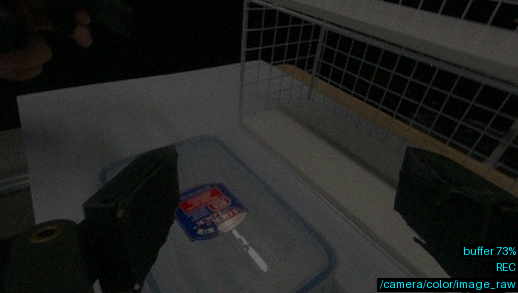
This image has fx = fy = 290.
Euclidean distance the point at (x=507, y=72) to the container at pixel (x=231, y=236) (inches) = 8
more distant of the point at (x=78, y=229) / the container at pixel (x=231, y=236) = container at pixel (x=231, y=236)
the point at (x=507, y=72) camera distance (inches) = 7
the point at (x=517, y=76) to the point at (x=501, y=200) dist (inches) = 6
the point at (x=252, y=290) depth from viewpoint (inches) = 7
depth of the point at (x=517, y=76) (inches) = 7
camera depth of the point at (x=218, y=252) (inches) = 8
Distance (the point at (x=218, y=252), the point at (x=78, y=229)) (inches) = 6
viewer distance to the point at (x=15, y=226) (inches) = 38
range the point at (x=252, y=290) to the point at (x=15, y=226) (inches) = 45
